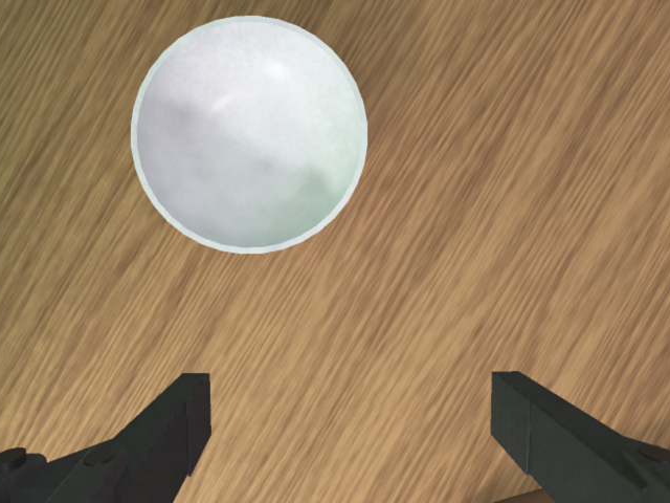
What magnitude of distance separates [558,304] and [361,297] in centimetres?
11.5

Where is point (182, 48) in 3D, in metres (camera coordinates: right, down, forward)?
(-0.076, -0.100, 0.176)

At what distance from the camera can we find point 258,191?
206 millimetres

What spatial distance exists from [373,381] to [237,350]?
8.2 centimetres

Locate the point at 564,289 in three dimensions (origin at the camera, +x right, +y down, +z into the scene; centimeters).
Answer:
(13.3, 2.2, 22.4)

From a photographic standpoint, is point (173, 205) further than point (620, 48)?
No

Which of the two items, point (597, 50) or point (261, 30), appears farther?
point (597, 50)

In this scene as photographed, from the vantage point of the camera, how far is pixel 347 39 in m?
0.213

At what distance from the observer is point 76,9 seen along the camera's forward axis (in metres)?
0.202

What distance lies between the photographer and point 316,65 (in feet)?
0.619

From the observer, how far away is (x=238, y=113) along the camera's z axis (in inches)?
8.08

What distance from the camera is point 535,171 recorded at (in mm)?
221

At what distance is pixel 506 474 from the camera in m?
0.223

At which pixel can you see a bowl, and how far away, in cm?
(249, 134), 20.6 cm

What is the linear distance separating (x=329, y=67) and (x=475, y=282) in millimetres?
144

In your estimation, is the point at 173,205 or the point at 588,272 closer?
the point at 173,205

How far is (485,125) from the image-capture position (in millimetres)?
219
